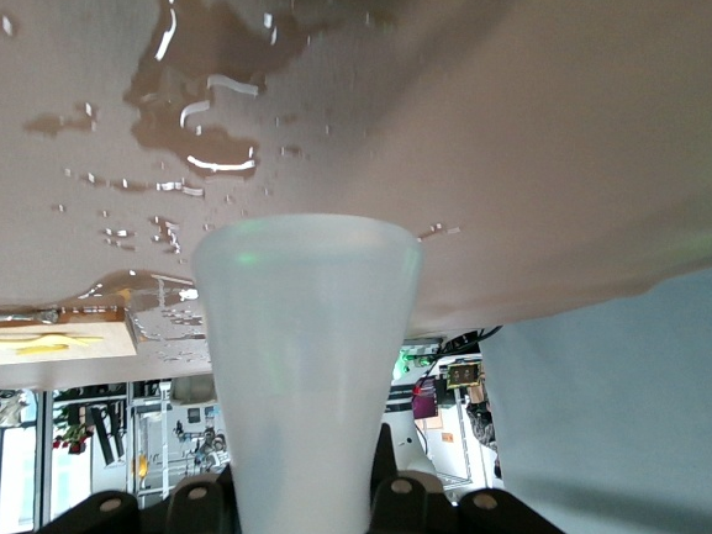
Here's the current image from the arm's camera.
What is the depth value of pixel 359,338?
Options: 13cm | 26cm
13cm
Tell me the depth offset from pixel 230,268 to pixel 83,322.
Options: 36cm | 21cm
36cm
How far is pixel 475,107 from me, looking through this camera?
Options: 7cm | 12cm | 37cm | 21cm
21cm
Is pixel 633,331 more remote from the camera than pixel 512,444?
Options: Yes | No
No
Please tell me the depth of pixel 237,30 as seen from the camera.
Options: 28cm | 51cm | 15cm | 95cm
15cm
If you measured straight from pixel 475,107 to pixel 83,322 with a ruler, what would you get?
Options: 46cm | 13cm | 25cm
46cm
Straight-line distance, pixel 633,331 to pixel 512,444?
Options: 152cm | 82cm
82cm
